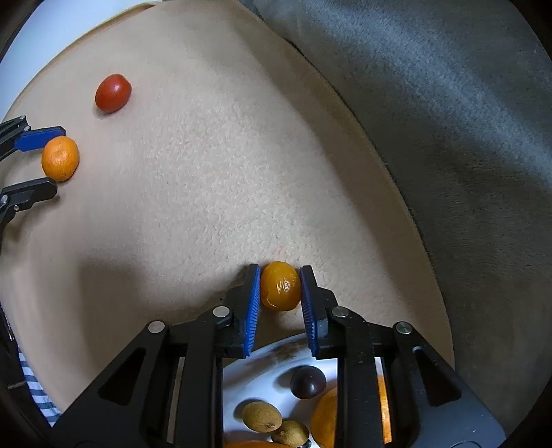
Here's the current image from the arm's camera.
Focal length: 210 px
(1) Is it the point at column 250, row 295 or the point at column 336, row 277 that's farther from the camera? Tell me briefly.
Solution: The point at column 336, row 277 is further.
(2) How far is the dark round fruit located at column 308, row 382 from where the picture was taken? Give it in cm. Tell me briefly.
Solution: Around 9.1 centimeters.
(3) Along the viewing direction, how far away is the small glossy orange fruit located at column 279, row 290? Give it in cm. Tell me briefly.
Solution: It's roughly 10.8 centimeters from the lens.
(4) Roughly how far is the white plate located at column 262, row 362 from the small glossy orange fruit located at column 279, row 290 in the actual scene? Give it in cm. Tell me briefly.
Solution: Roughly 4.7 centimeters in a straight line.
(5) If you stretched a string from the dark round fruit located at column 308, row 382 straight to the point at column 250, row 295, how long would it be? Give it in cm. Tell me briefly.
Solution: It comes to 6.4 centimeters.
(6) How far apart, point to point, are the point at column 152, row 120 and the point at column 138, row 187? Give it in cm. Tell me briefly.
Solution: Best guess: 5.3 centimeters.
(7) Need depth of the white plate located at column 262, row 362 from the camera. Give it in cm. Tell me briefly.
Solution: Estimated at 10.3 centimeters.
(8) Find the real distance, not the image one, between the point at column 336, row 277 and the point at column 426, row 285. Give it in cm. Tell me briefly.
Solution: Looks like 7.5 centimeters.
